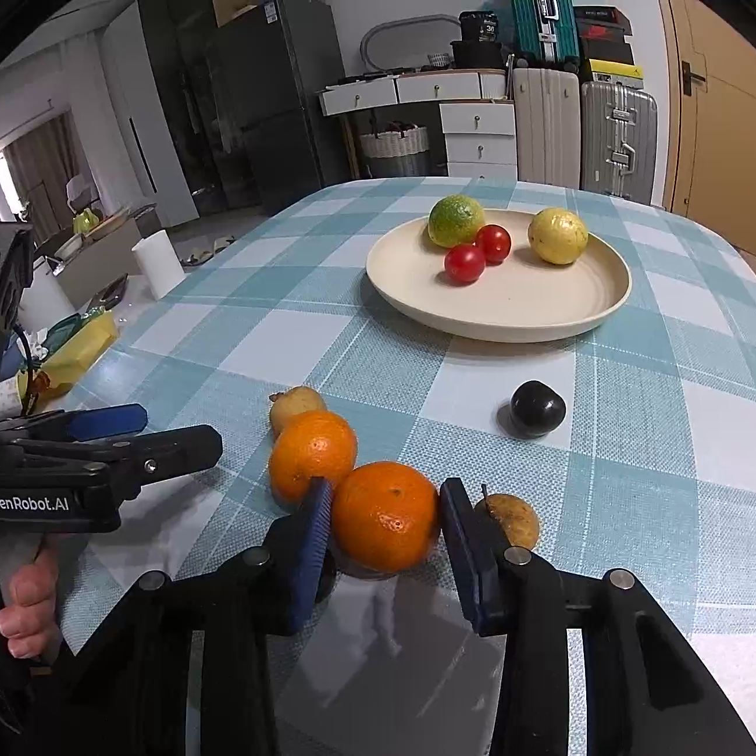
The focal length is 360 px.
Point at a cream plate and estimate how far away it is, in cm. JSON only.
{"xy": [524, 300], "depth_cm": 24.1}
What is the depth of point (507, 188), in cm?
46.0
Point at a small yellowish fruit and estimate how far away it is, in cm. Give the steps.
Pixel: (298, 400)
Endpoints: (269, 419), (316, 391)
Apparent span = √((316 − 269)² + (419 − 391)²) = 55 px
Physical span ≈ 2.8 cm
Distance from the camera = focal length × physical span ÷ apparent span = 360 × 2.8 ÷ 55 = 18.3 cm
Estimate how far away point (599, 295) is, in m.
0.230
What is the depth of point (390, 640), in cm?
11.6
